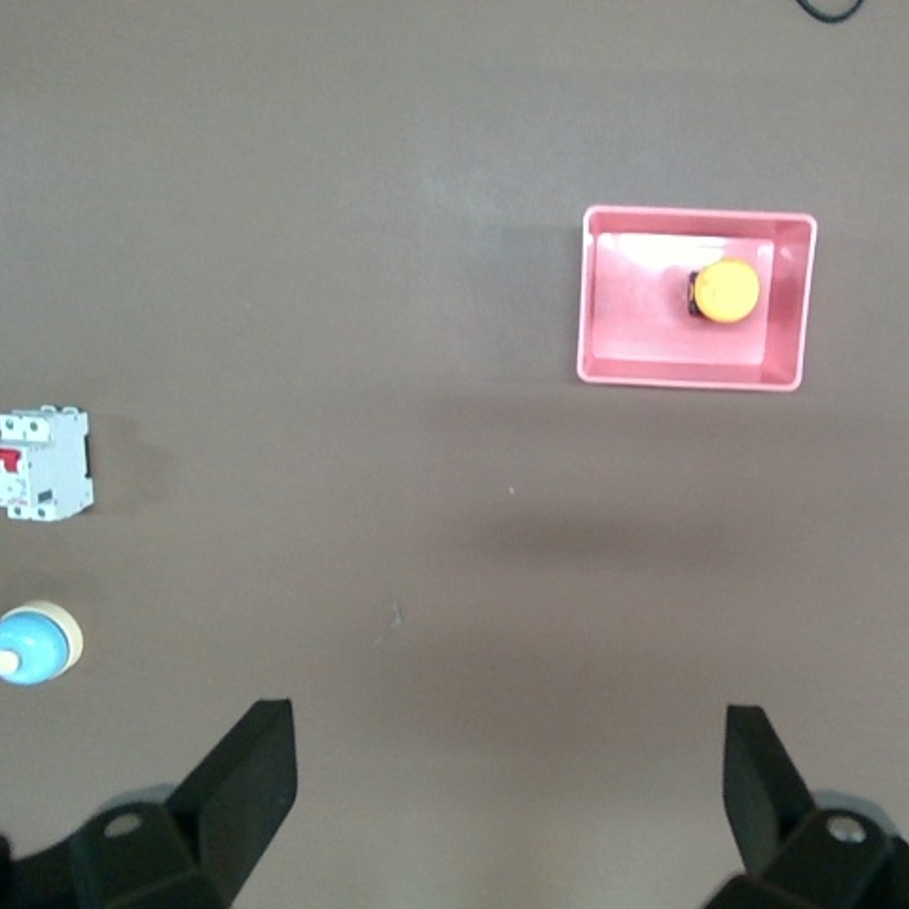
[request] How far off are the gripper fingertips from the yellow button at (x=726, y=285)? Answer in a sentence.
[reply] Distance is 34.4 centimeters.
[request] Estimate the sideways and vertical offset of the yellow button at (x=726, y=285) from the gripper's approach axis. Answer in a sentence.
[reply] It's 11.1 centimeters to the right and 13.1 centimeters up in the gripper's frame.
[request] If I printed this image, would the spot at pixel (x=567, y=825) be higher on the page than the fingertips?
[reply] No.
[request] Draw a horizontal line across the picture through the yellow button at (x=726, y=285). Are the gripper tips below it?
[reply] Yes.
